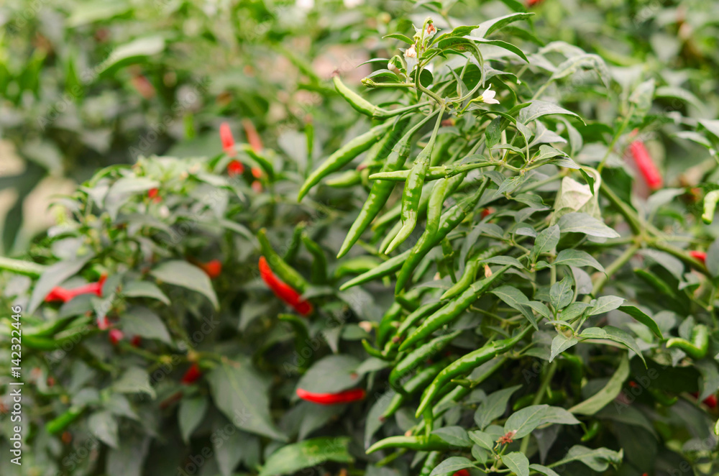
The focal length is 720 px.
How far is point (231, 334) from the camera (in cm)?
62.6
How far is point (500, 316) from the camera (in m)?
0.453
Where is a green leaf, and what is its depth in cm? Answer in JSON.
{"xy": [244, 397], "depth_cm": 53.9}
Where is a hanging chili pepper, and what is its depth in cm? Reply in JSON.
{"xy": [332, 396], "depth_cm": 51.9}
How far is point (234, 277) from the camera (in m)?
0.605
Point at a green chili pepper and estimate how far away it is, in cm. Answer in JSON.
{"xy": [382, 186], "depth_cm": 40.8}
